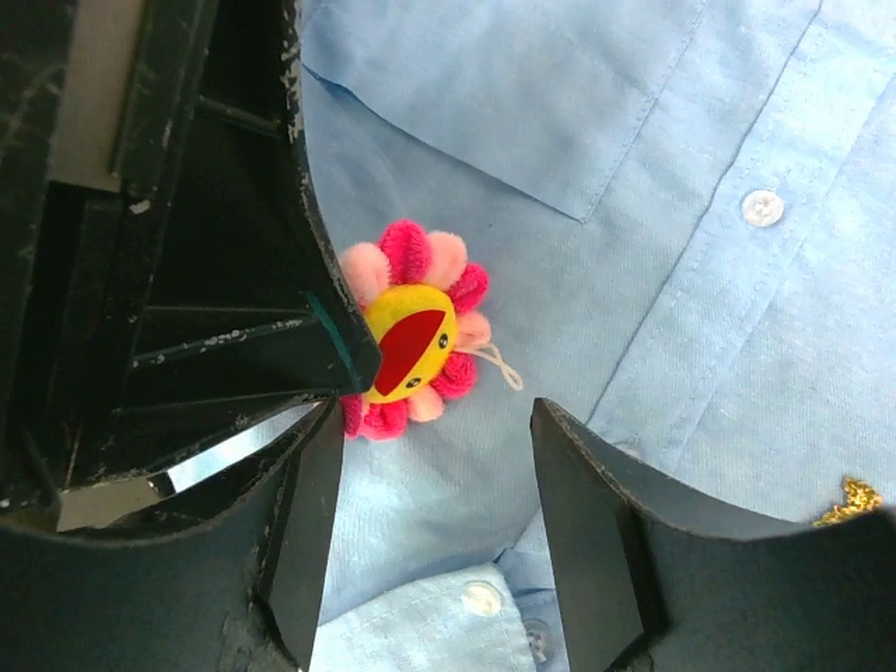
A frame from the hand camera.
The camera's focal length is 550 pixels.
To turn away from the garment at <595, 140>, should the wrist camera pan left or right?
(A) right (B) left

B

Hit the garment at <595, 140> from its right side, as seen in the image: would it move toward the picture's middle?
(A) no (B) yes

B

